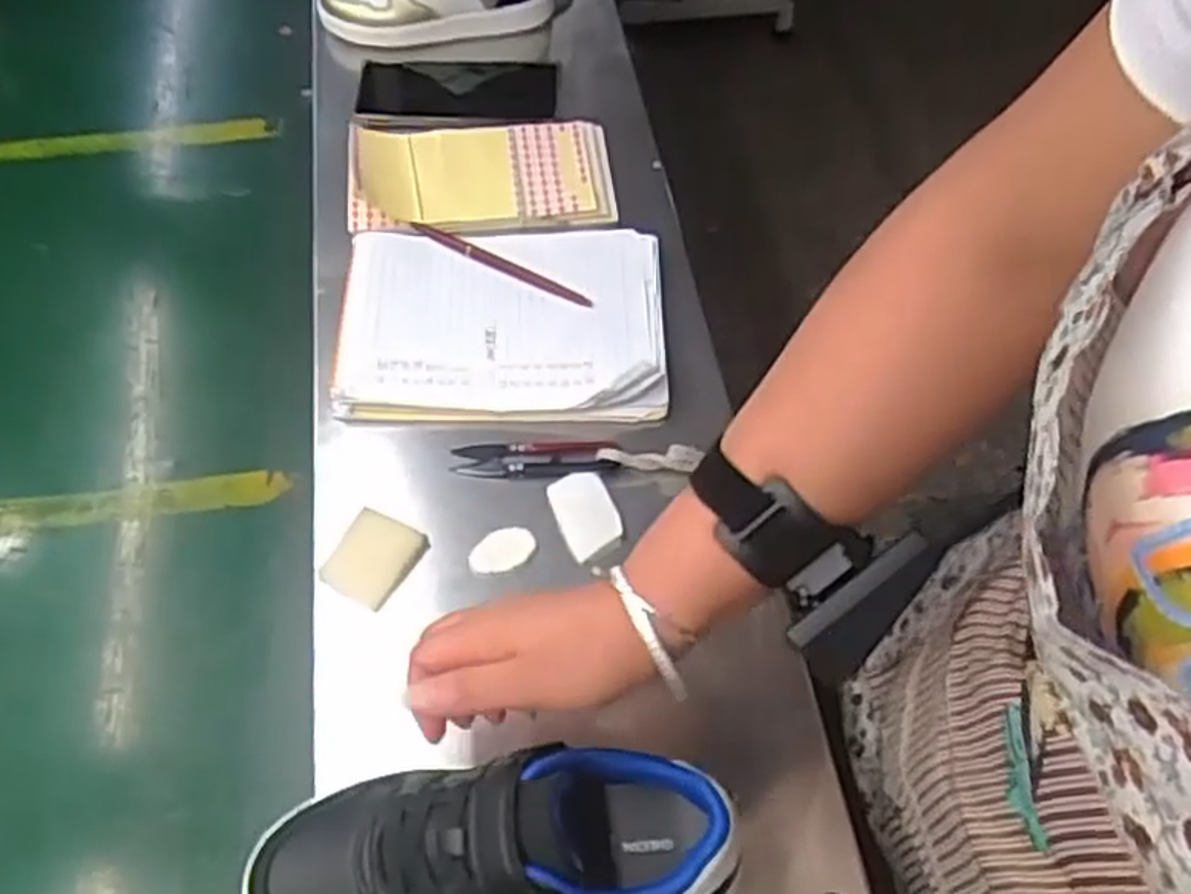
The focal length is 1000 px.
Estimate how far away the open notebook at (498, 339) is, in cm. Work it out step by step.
Edge pixels: (338, 326), (664, 326)
Actual span ≈ 21.7 cm
Apparent span = 664 - 338 = 326 px
Distance = focal length · actual span / apparent span = 1000 · 21.7 / 326 = 66.6 cm
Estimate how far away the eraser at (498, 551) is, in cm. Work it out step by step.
Edge pixels: (468, 565), (535, 538)
Actual span ≈ 4.2 cm
Apparent span = √((535 - 468)² + (565 - 538)²) = 72 px
Distance = focal length · actual span / apparent span = 1000 · 4.2 / 72 = 58.3 cm
